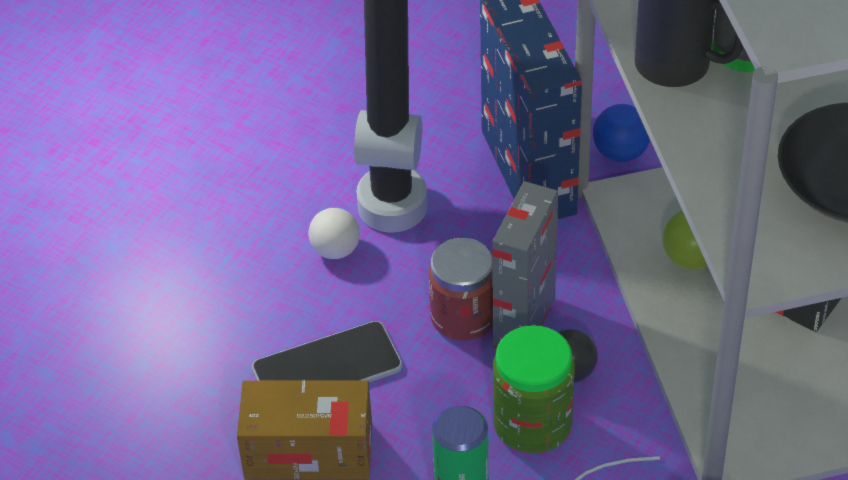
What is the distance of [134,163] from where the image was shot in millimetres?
2320

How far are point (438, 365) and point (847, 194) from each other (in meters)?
0.494

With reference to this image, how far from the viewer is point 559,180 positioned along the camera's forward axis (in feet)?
7.191

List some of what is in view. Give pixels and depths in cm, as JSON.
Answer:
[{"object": "box", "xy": [530, 100], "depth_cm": 208.5}, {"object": "jar", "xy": [533, 389], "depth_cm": 194.7}]

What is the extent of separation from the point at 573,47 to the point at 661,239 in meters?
0.335

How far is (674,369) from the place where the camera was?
2.080 m

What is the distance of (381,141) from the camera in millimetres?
2147

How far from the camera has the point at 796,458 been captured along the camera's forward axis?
2.000 m

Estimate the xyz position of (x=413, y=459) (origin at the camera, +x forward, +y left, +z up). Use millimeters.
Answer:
(2029, 11, -224)

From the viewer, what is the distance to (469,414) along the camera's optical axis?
1898 mm

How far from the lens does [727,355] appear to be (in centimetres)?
178.6

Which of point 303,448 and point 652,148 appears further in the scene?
point 652,148

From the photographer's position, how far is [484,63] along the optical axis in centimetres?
223.6

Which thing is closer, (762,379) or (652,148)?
(762,379)

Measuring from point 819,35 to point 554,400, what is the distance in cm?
54.0

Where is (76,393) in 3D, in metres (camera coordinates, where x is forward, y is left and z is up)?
(2.099, 0.366, -0.162)

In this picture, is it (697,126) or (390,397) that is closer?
(697,126)

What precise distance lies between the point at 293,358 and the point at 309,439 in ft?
0.539
